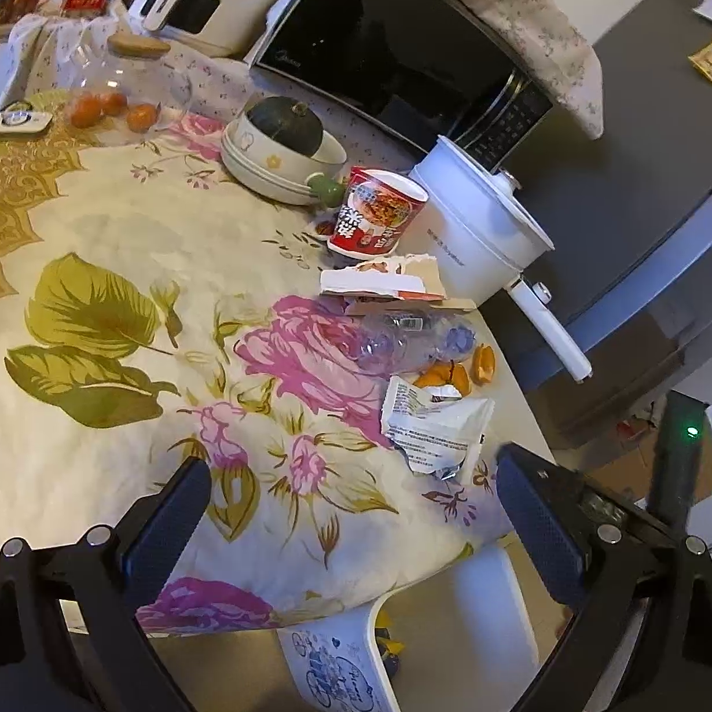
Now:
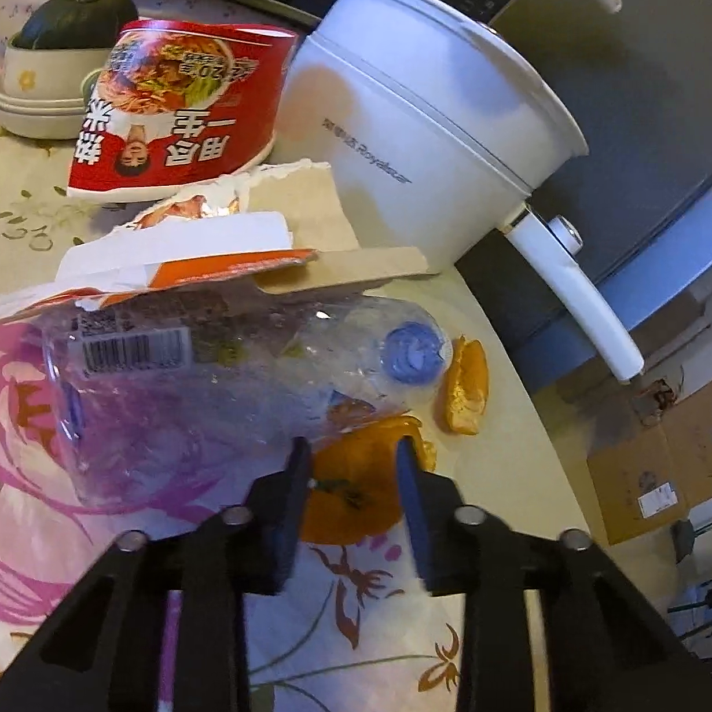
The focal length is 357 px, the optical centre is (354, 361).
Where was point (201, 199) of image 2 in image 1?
[384, 264]
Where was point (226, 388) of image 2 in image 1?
[395, 343]
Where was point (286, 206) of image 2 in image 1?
[419, 274]
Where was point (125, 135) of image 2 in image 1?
[365, 231]
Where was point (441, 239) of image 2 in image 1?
[476, 294]
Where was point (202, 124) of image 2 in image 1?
[392, 233]
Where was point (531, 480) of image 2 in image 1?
[517, 421]
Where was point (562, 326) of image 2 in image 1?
[543, 350]
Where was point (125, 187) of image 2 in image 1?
[358, 253]
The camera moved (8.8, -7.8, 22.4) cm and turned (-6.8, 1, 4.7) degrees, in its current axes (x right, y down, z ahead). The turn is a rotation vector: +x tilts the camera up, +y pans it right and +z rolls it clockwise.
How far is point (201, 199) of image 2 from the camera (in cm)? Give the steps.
In image 1: (384, 264)
Lens distortion: too large to triangulate
Estimated depth ≈ 14.3 cm
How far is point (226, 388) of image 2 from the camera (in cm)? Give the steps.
In image 1: (395, 343)
Lens distortion: small
With the camera's turn undone = (395, 343) rotated by (6.8, -1, -4.7) degrees = (386, 297)
Disparity in x = 386 - 226 = 160 px
Pixels from centre = 386 - 354 = 32 px
Depth = (focal length * move right - pixels from centre * move ahead) / disparity = (357 * 8.8 - 32 * 22.4) / 160 = (3141.6 - 716.8) / 160 = 2424.8 / 160 = 15.2 cm
